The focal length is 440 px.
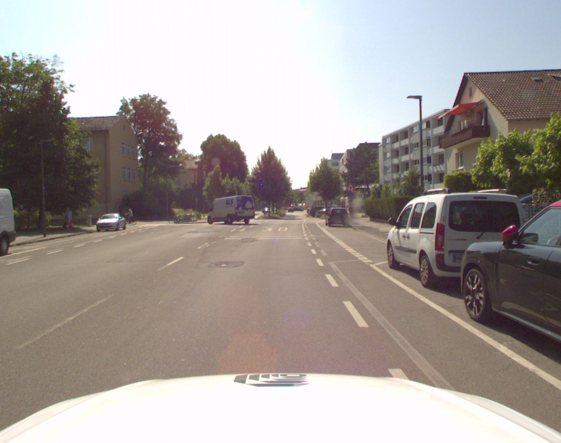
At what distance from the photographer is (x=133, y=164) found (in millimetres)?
69228

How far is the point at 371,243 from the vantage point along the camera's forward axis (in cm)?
1835

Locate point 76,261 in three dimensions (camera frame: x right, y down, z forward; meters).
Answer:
(-6.24, 1.19, 13.29)

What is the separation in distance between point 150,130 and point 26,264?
68534 millimetres

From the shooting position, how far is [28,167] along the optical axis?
3397cm

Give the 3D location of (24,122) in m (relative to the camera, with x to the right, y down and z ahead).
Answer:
(-20.94, -7.98, 35.18)

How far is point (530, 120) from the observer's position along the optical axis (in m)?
29.6

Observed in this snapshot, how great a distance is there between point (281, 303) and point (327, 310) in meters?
0.84

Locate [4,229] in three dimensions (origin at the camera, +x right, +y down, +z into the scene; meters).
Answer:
(-10.30, 0.28, 16.14)

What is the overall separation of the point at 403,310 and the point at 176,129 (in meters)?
70.3

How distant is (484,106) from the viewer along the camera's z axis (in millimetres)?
33586

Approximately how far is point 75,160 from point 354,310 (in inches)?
1420

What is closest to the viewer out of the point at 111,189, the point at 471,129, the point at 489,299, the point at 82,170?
the point at 489,299

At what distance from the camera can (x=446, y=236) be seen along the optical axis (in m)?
8.01

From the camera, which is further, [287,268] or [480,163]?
[480,163]

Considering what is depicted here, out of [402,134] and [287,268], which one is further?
[402,134]

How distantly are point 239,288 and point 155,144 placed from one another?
6784 centimetres

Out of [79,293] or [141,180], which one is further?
[141,180]

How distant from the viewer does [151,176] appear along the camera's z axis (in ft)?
249

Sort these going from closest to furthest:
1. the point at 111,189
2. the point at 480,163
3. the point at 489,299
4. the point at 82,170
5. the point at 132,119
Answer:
the point at 489,299 < the point at 480,163 < the point at 82,170 < the point at 111,189 < the point at 132,119

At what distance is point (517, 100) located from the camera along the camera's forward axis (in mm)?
31082

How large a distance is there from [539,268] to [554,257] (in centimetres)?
18

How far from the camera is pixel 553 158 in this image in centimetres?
1268
